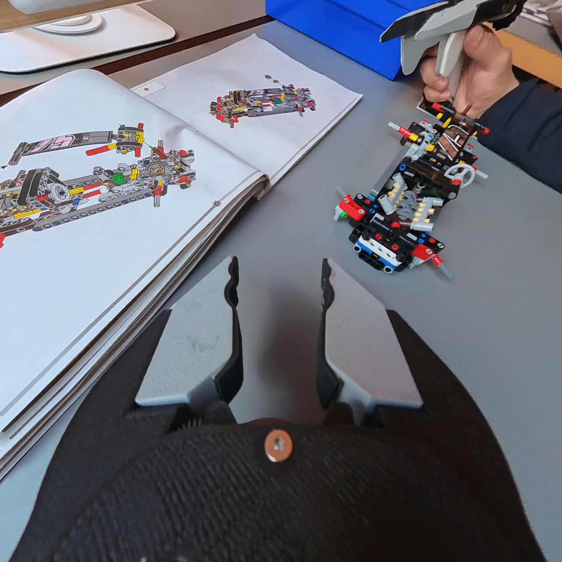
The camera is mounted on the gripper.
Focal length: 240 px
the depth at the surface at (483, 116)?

13 in

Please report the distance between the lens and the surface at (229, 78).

12 in

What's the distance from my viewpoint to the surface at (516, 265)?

10 in

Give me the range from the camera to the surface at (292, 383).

6 in

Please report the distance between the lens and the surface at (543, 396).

7 in

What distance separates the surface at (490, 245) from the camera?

10 in

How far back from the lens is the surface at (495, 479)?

2 in

